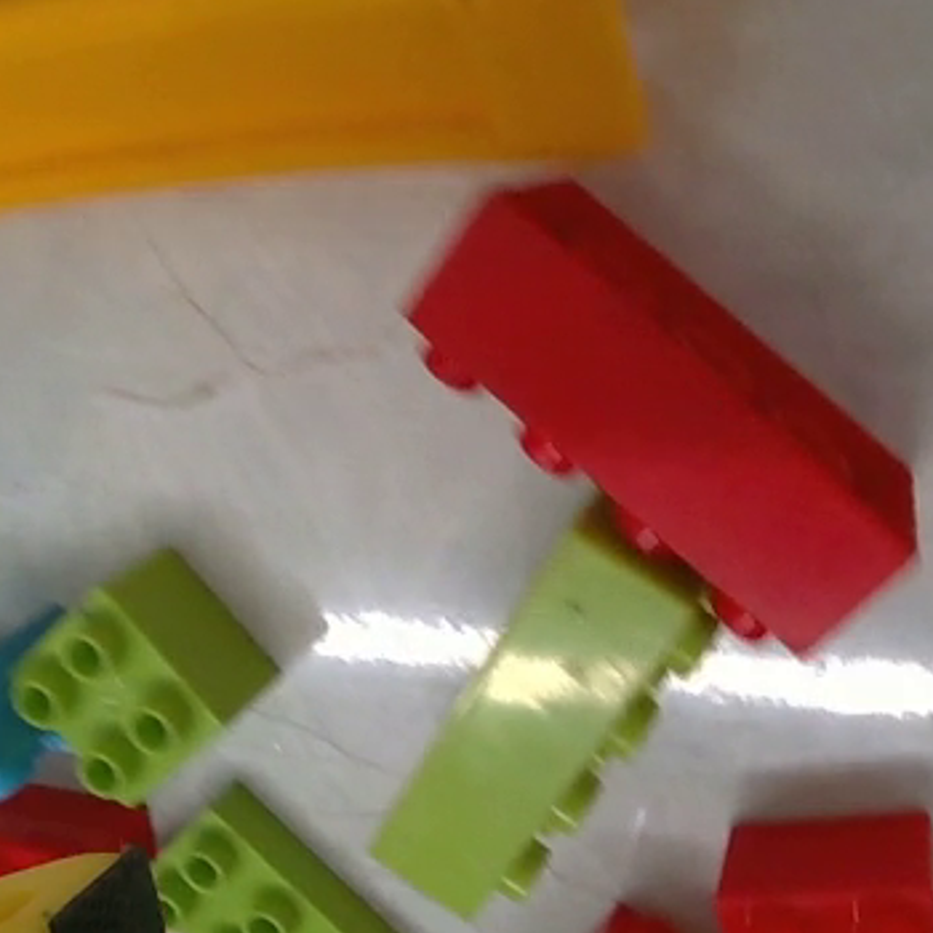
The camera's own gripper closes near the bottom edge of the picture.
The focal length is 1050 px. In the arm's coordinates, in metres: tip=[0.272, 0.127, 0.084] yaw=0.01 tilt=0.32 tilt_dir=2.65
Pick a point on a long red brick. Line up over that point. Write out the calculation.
Long red brick: at (659, 417)
Where the gripper would land: (647, 691)
Gap right in the image ≈ 0.001 m
Gap up in the image ≈ 0.036 m
Image right, in the arm's axes = (cos(yaw), sin(yaw)) = (cos(0.01), sin(0.01)) = (1.000, 0.010)
Image up, in the arm's axes = (-sin(yaw), cos(yaw)) = (-0.010, 1.000)
Move = gap right × image right + gap up × image up = 0.001 × (1.000, 0.010) + 0.036 × (-0.010, 1.000) = (0.001, 0.036) m
New position = tip + move = (0.272, 0.127) + (0.001, 0.036) = (0.273, 0.163) m
Distance to move = √(0.001² + 0.036²) = 0.036 m
Already lined up (within 0.02 m)? 0.036 ≥ 0.02, so no
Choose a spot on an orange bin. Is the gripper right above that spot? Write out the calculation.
Orange bin: at (155, 27)
Where the gripper would land: (647, 691)
Gap right in the image ≈ -0.050 m
Gap up in the image ≈ 0.078 m
Image right, in the arm's axes = (cos(yaw), sin(yaw)) = (cos(0.01), sin(0.01)) = (1.000, 0.010)
Image up, in the arm's axes = (-sin(yaw), cos(yaw)) = (-0.010, 1.000)
Move = gap right × image right + gap up × image up = -0.050 × (1.000, 0.010) + 0.078 × (-0.010, 1.000) = (-0.051, 0.077) m
New position = tip + move = (0.272, 0.127) + (-0.051, 0.077) = (0.221, 0.204) m
Distance to move = √((-0.051)² + 0.077²) = 0.092 m
Lined up (within 0.02 m)? 0.092 ≥ 0.02, so no
